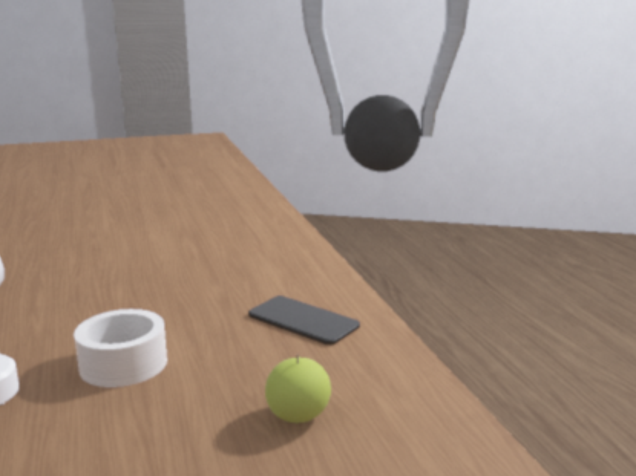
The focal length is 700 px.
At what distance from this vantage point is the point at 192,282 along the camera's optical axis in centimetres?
107.4

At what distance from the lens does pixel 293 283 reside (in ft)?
3.50

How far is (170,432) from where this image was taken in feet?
2.37

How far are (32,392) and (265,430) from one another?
271 millimetres

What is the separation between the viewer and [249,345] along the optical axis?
0.89 metres

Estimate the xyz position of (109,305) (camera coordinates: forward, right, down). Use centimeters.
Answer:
(100.1, -28.8, 9.4)

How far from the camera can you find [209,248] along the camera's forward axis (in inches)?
47.49

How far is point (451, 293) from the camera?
2.51m

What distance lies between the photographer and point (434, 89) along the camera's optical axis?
0.49 meters

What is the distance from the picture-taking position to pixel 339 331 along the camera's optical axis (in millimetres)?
903

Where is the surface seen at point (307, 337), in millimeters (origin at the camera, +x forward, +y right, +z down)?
(902, -13, 127)

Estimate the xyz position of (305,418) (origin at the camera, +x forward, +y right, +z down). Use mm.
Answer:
(713, -12, 182)

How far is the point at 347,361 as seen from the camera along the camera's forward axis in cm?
84.7
